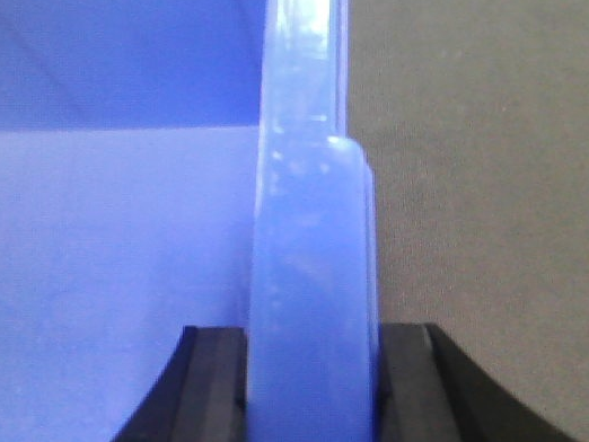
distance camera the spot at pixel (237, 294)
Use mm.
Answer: 286 mm
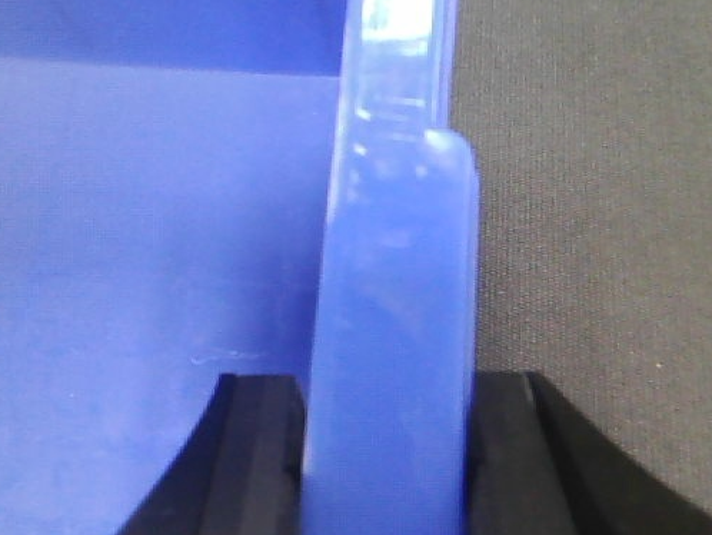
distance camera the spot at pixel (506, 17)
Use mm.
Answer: 375 mm
